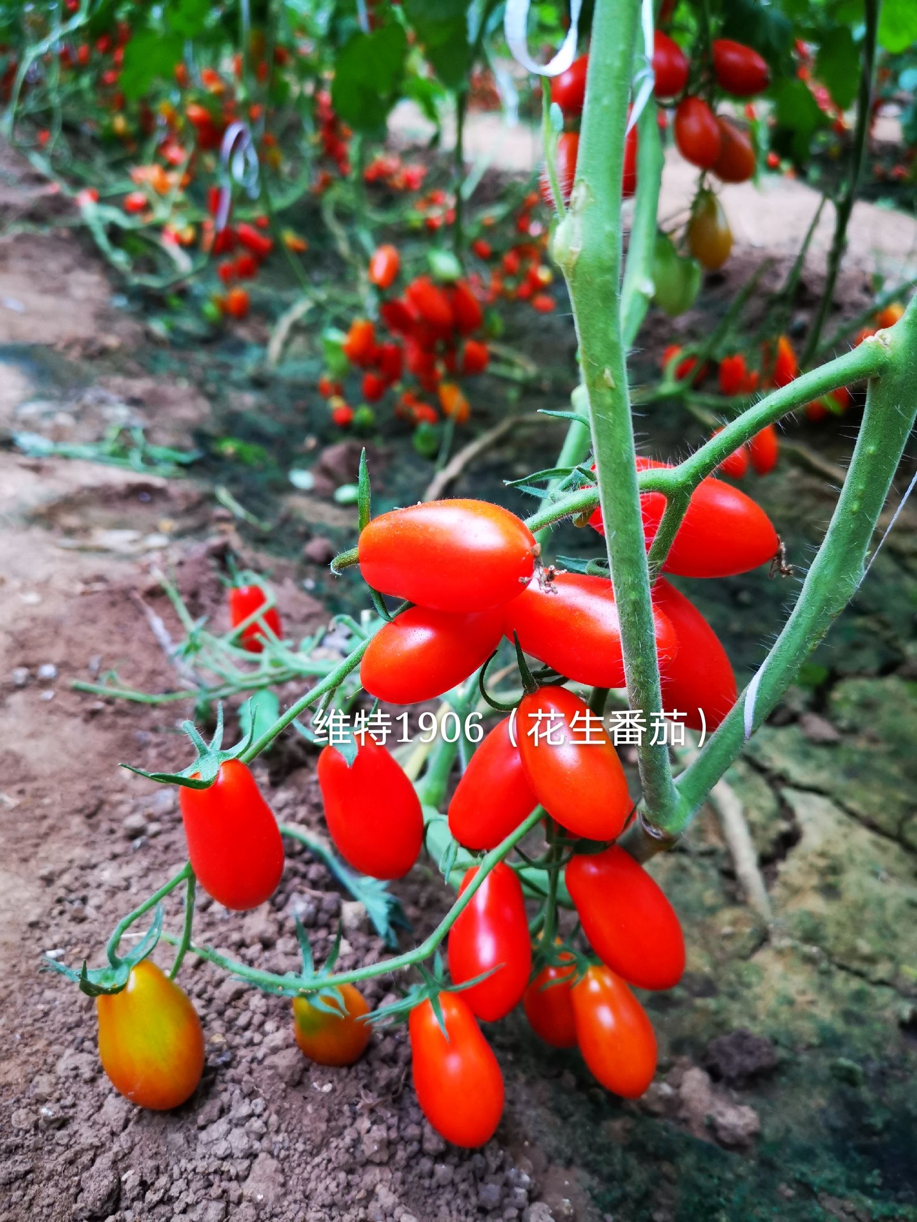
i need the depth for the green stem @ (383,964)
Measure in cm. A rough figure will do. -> 27
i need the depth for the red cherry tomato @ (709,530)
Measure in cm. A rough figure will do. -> 25
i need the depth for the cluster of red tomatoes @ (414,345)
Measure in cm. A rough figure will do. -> 67
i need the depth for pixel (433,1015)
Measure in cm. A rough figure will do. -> 28
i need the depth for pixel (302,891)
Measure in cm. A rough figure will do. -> 35
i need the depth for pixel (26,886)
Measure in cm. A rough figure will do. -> 33
